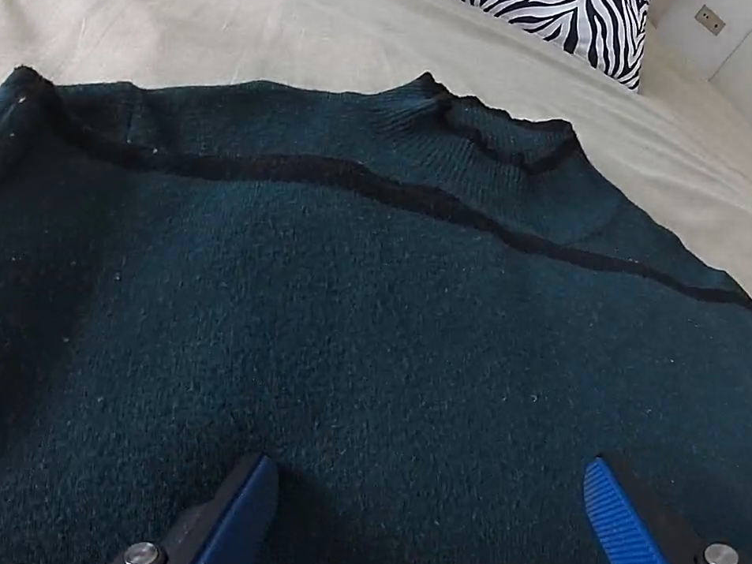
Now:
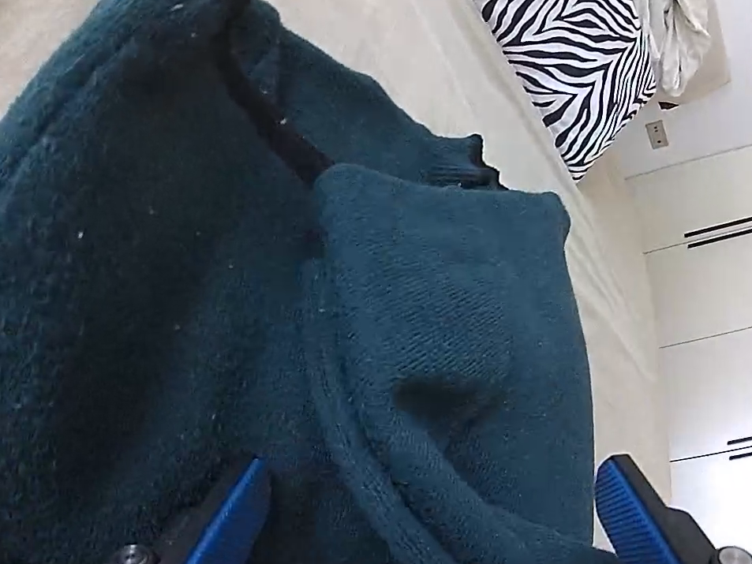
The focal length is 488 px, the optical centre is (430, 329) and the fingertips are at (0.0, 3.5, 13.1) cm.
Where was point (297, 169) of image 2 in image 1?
[188, 173]
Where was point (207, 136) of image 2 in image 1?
[72, 195]
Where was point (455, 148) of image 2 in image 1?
[400, 95]
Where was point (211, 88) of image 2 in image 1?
[65, 159]
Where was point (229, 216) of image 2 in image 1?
[105, 244]
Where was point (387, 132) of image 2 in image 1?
[303, 114]
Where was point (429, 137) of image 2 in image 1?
[361, 98]
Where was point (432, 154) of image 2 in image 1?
[370, 110]
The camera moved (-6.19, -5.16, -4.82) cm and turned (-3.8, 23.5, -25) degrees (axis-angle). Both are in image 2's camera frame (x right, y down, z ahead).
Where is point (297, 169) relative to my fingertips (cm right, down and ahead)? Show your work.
Same point in image 1: (188, 173)
Lens distortion: too large to triangulate
Estimated depth ≈ 14.9 cm
Right of the camera ≈ -4.3 cm
Down from the camera ≈ -5.2 cm
Offset = (right, down, depth) − fingertips = (-4.3, -5.2, 14.9) − (0.0, 3.5, 13.1) = (-4.3, -8.7, 1.8) cm
Would the fingertips close on that exact spot? no
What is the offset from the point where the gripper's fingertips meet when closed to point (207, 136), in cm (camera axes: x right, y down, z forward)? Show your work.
Same point in image 1: (72, 195)
Lens distortion: too large to triangulate
Estimated depth ≈ 11.4 cm
Right of the camera ≈ -6.0 cm
Down from the camera ≈ -5.2 cm
Offset = (right, down, depth) − fingertips = (-6.0, -5.2, 11.4) − (0.0, 3.5, 13.1) = (-6.0, -8.7, -1.7) cm
Would the fingertips close on that exact spot? no
